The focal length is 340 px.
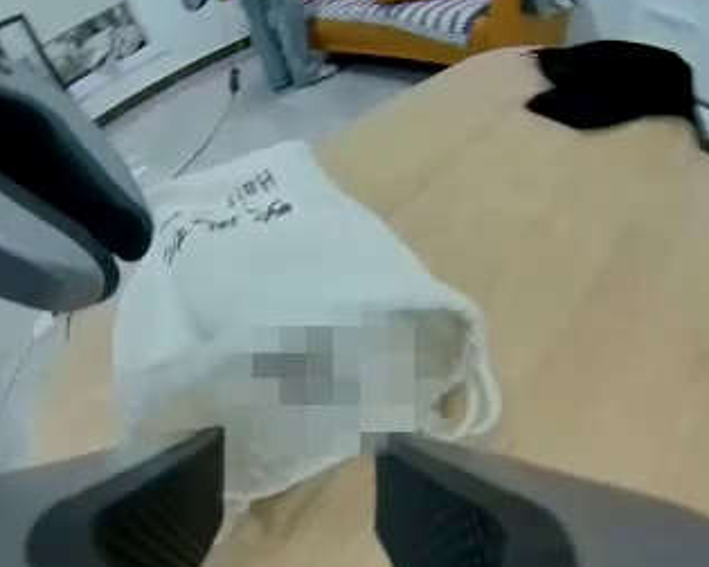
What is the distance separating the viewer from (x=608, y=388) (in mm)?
186

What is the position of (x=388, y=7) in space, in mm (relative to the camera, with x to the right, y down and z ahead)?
(165, -1101, 1143)

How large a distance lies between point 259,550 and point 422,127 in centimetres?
43.6

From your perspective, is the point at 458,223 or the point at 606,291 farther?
the point at 458,223

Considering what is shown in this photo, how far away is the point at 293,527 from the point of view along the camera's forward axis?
17.8 centimetres

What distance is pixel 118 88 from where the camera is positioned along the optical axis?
2.00 meters

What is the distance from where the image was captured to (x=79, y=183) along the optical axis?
106mm

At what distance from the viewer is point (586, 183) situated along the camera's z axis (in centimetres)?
29.3

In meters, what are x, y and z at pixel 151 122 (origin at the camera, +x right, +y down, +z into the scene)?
(-1.329, -1.083, 1.885)

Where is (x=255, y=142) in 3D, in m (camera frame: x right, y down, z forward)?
(-0.416, -0.607, 1.346)

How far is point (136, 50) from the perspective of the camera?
6.361 ft

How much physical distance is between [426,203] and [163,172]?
5.169ft

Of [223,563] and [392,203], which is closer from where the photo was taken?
[223,563]

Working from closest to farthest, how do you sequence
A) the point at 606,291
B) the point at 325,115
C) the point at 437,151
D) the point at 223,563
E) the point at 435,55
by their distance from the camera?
the point at 223,563
the point at 606,291
the point at 437,151
the point at 435,55
the point at 325,115

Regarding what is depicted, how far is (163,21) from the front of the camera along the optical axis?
1.92 metres

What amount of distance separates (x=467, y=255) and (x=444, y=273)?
0.03 metres

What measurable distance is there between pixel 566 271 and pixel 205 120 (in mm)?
1985

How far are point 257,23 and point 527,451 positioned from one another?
1993mm

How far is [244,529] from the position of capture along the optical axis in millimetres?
181

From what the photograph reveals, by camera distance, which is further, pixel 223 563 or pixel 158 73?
pixel 158 73

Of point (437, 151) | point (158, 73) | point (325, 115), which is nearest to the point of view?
point (437, 151)

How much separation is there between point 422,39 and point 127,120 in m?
2.17

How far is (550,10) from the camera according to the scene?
88.7cm
